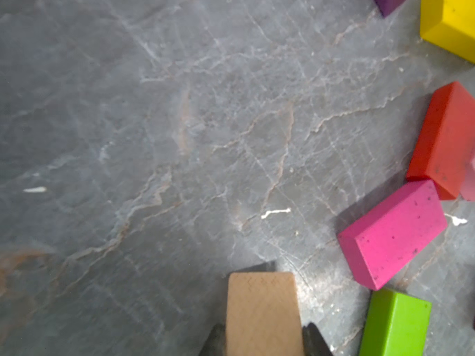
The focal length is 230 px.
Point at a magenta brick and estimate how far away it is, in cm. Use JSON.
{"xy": [393, 233], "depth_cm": 11.7}
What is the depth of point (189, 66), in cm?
9.9
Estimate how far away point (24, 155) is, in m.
0.080
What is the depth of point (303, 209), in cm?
11.7
